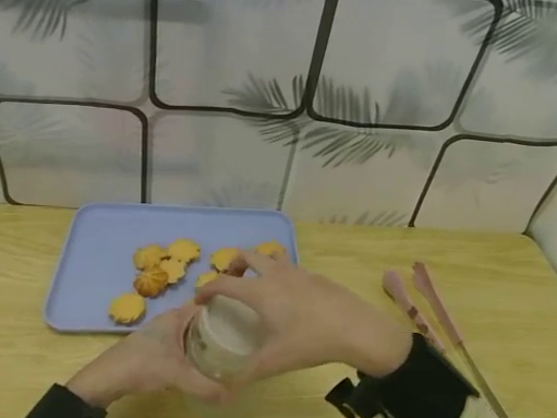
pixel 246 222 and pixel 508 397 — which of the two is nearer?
pixel 508 397

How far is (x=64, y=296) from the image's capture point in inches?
24.04

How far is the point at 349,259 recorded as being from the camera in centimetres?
72.7

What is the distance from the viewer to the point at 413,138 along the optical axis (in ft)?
2.292

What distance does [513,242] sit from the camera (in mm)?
814

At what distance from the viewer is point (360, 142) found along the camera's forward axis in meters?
0.693

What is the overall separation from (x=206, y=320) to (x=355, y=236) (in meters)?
0.361

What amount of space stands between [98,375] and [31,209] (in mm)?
357

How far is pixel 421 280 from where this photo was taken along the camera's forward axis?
696 mm

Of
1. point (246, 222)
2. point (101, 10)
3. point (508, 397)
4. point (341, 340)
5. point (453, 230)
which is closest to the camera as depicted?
point (341, 340)

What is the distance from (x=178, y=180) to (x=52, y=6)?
0.950 feet

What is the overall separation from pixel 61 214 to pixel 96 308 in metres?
0.188

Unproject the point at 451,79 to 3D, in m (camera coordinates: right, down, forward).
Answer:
(0.210, -0.175, 0.633)

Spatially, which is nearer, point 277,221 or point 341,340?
point 341,340

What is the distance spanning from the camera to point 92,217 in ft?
2.267

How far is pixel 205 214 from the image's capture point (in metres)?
0.734

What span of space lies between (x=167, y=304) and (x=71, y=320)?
109mm

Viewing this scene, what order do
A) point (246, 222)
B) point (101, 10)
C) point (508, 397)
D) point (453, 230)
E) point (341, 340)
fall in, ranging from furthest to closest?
point (453, 230)
point (246, 222)
point (508, 397)
point (101, 10)
point (341, 340)

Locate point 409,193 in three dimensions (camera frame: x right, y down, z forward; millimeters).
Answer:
(187, -26, 763)

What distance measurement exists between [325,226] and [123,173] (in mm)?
299

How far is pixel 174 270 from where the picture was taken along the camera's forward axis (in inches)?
25.80

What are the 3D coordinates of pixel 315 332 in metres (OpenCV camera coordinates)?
(0.025, 0.095, 0.383)
